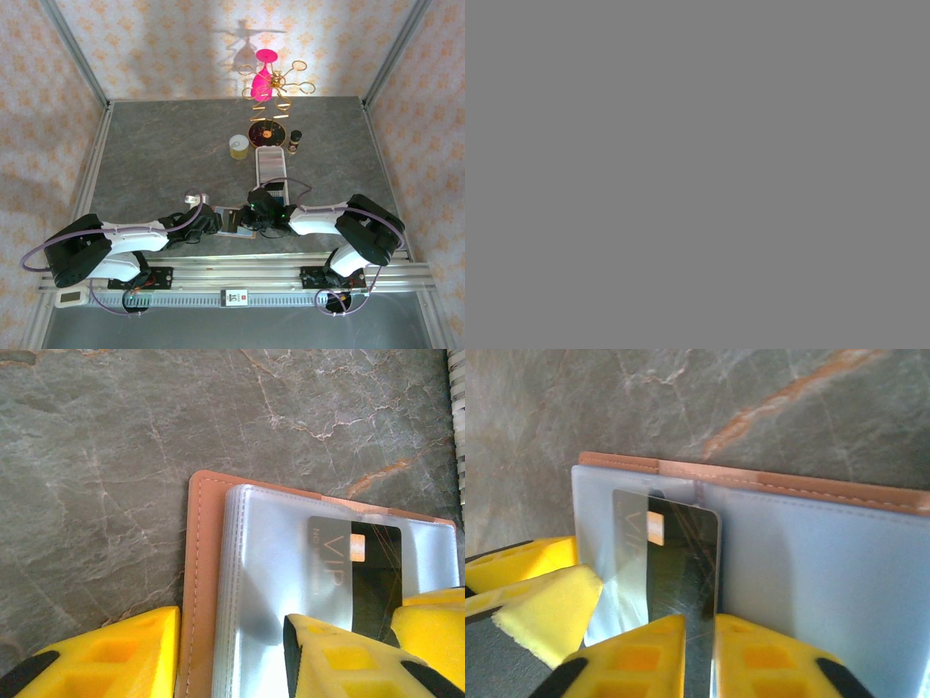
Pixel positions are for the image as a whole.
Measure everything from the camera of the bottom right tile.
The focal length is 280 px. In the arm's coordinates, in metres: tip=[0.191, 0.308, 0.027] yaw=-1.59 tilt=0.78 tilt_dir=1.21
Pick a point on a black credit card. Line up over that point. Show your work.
Black credit card: at (683, 560)
Going straight down, the gripper lands at: (701, 627)
Offset right in the picture ≈ -0.007 m
Offset up in the picture ≈ 0.022 m
Picture right, in the arm's axes = (cos(yaw), sin(yaw)) = (cos(-1.59), sin(-1.59)) = (-0.019, -1.000)
Picture up, in the arm's axes = (-sin(yaw), cos(yaw)) = (1.000, -0.019)
Move = offset right · picture right + offset up · picture up = -0.007 · (-0.019, -1.000) + 0.022 · (1.000, -0.019) = (0.022, 0.007) m
Goal = tip + move = (0.191, 0.308) + (0.022, 0.007) = (0.213, 0.315) m
Distance to move = √(0.022² + 0.007²) = 0.023 m
Lined up to begin with (within 0.02 m)? 0.023 ≥ 0.02, so no
